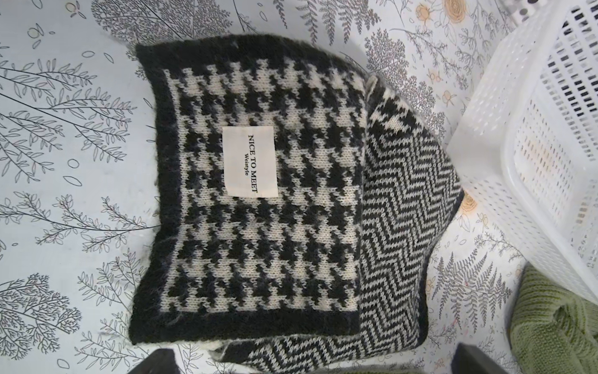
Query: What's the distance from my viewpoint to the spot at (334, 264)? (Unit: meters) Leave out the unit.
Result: 0.207
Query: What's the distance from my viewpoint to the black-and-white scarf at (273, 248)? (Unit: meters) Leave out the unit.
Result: 0.214
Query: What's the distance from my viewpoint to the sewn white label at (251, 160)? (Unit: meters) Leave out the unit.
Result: 0.214
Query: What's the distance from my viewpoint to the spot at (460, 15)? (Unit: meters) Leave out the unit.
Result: 0.360
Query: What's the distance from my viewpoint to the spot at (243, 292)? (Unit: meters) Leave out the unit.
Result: 0.203
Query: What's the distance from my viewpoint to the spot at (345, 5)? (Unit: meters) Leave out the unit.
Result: 0.296
